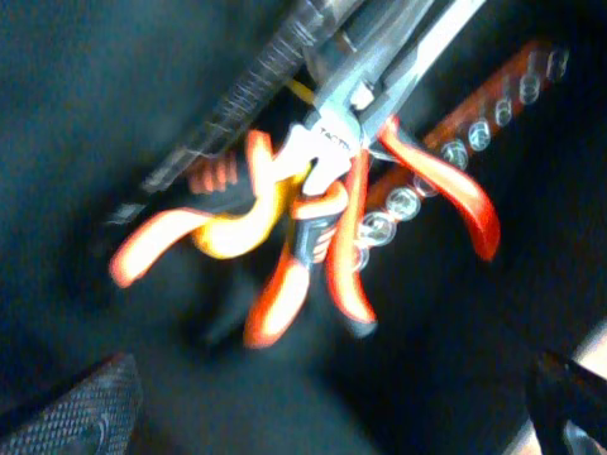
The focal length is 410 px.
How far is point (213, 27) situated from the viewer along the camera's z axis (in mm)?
148

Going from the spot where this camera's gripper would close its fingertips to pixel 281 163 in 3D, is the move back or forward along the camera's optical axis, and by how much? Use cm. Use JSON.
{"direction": "forward", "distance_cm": 2.9}

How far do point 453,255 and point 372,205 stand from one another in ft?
0.196

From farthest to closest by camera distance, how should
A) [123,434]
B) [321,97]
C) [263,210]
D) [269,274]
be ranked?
[269,274], [263,210], [321,97], [123,434]

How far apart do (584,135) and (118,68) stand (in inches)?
6.97

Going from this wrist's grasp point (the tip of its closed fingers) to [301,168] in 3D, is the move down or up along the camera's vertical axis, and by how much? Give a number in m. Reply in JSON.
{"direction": "up", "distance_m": 0.052}

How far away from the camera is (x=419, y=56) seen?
0.113m

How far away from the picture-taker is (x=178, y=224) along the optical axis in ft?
0.427

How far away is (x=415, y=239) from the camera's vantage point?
0.188 m

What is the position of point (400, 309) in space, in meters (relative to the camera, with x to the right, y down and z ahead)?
(0.048, 0.041, 0.201)

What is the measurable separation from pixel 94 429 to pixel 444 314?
15.4 cm

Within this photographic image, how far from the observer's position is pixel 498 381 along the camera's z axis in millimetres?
147

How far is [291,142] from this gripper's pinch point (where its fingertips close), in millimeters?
66

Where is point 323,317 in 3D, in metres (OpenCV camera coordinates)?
(0.010, 0.044, 0.198)

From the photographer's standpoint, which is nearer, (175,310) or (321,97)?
(321,97)

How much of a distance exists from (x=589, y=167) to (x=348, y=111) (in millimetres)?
98

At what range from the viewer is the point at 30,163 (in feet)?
0.519

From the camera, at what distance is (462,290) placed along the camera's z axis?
0.186 m

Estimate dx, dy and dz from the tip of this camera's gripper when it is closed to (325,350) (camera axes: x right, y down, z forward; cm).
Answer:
(0.5, 2.8, 11.1)

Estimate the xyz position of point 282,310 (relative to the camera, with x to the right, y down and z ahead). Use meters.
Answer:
(-0.008, 0.031, 0.155)

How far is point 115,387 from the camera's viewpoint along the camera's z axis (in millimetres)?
89

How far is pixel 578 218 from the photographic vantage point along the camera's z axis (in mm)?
142

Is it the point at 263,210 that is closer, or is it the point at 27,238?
the point at 263,210

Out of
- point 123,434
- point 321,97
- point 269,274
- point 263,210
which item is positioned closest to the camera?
point 123,434

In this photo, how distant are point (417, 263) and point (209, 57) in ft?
0.412

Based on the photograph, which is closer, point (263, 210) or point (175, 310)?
point (263, 210)

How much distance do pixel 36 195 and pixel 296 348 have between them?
0.420 ft
